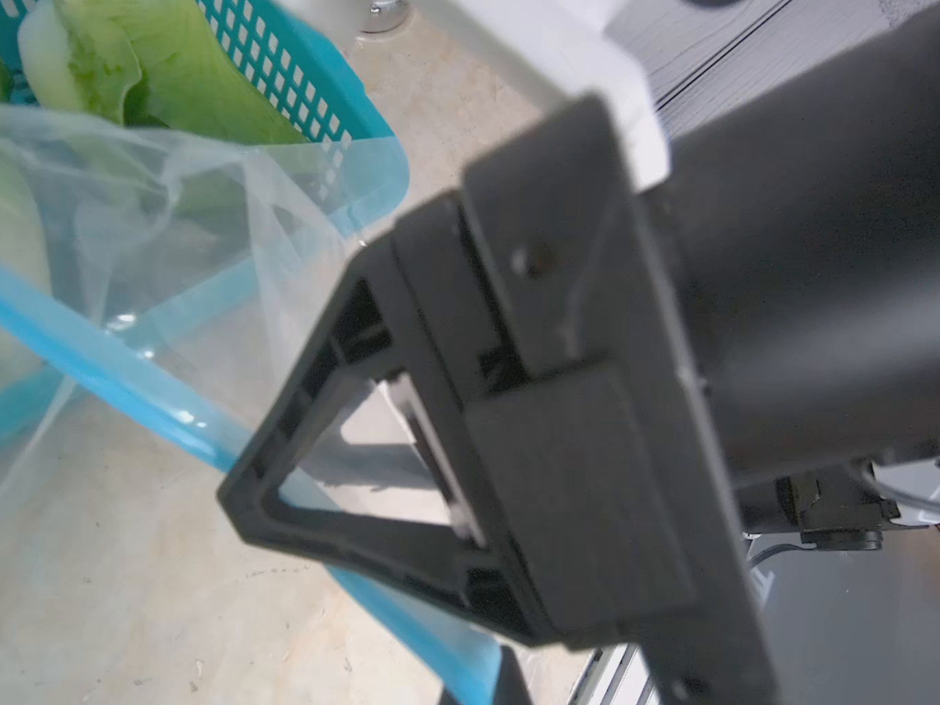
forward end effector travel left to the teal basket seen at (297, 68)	23.3 cm
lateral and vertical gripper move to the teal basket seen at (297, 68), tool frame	left by 9.3 cm / up by 12.5 cm
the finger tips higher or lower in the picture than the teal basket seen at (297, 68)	lower
